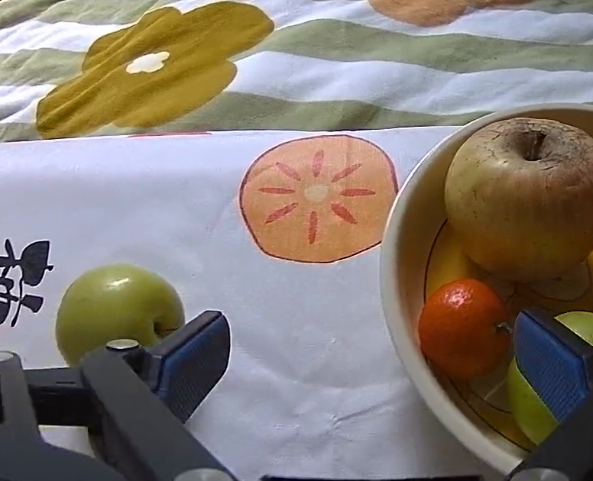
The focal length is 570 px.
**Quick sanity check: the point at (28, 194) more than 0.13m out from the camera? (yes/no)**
yes

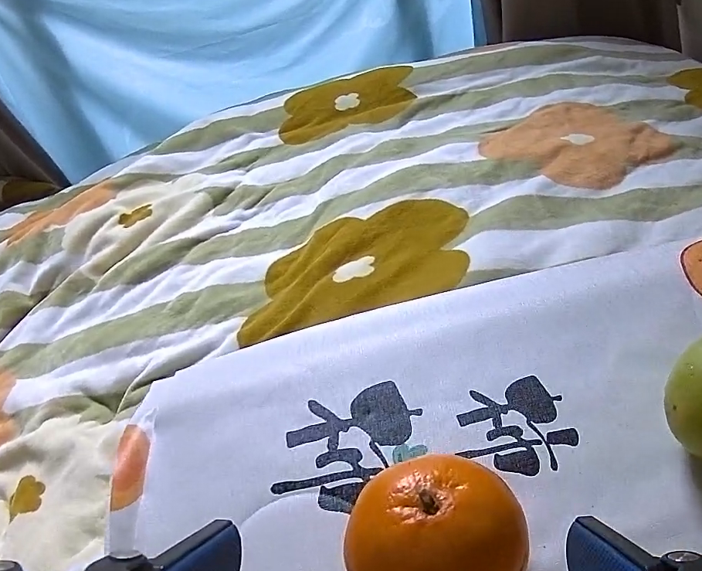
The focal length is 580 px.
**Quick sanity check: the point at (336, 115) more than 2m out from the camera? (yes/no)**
no

